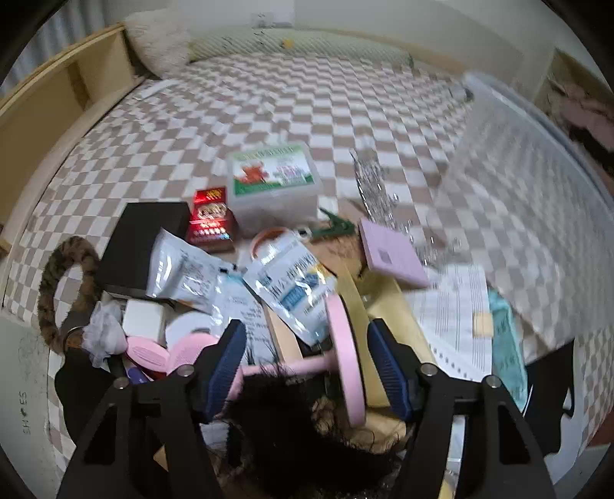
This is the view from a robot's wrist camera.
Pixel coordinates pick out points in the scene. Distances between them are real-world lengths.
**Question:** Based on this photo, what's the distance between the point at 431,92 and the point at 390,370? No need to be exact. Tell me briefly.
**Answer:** Somewhere around 83 centimeters.

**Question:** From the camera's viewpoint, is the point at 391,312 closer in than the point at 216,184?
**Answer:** Yes.

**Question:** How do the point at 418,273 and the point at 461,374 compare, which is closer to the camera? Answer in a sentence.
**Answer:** It's the point at 461,374.

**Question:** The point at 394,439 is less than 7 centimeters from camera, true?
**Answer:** No.

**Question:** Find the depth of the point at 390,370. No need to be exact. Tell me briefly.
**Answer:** 8 centimeters or so.

